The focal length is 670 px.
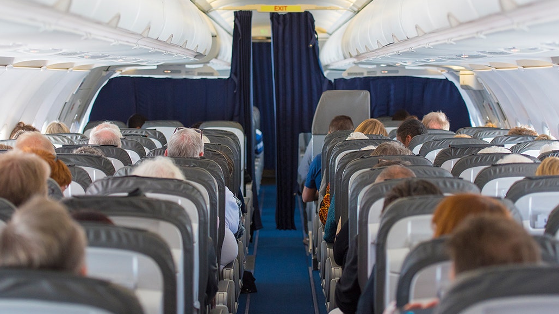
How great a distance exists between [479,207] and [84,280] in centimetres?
157

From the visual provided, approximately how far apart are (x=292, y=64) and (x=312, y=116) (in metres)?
0.93

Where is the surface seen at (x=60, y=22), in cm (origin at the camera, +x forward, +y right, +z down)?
(442, -145, -89)

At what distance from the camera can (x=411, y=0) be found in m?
6.50

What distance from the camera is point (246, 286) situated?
7096 millimetres

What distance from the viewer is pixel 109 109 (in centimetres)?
1404

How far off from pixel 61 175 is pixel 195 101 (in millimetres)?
9212

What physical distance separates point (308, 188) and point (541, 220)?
457 centimetres

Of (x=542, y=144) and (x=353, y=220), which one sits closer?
(x=353, y=220)

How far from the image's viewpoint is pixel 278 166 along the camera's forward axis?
10.7 metres

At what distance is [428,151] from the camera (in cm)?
658

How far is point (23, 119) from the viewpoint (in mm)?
11245

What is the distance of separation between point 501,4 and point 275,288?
4268 millimetres

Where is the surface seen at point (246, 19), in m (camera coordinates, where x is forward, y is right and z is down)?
(10.70, -0.53, -2.20)

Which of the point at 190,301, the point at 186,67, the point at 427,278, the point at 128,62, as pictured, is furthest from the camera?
the point at 186,67

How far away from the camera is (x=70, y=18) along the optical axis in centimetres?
448

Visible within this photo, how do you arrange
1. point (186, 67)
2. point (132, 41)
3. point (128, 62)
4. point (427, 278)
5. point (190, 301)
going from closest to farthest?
point (427, 278) → point (190, 301) → point (132, 41) → point (128, 62) → point (186, 67)

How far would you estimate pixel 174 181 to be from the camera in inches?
148

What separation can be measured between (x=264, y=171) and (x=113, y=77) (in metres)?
4.37

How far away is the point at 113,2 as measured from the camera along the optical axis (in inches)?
198

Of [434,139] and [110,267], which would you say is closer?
[110,267]

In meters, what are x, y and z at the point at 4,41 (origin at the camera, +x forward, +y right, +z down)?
(5.21, -2.15, -0.90)

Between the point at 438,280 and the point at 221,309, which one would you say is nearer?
the point at 438,280
